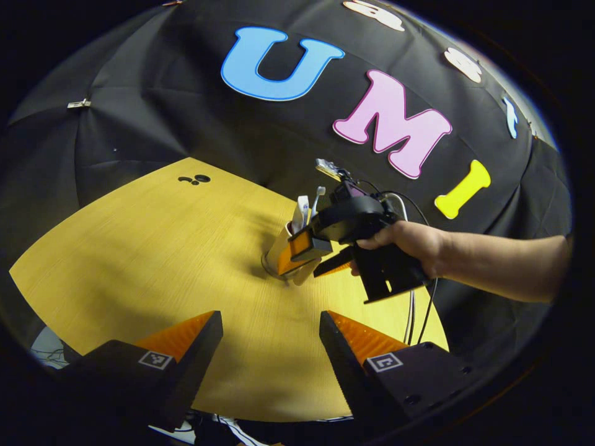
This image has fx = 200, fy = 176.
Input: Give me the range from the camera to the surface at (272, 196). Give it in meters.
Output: 0.667 metres
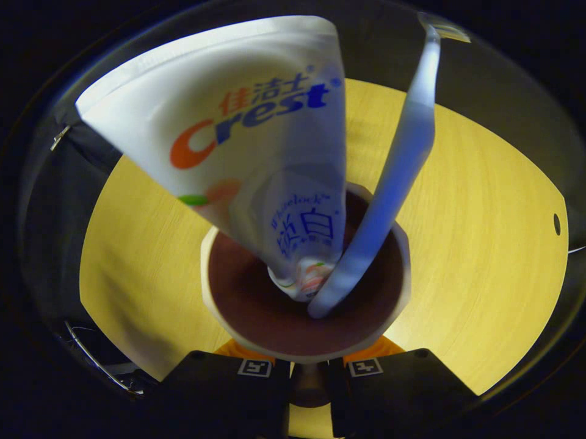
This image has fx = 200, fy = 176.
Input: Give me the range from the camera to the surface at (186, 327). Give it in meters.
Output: 0.187 metres
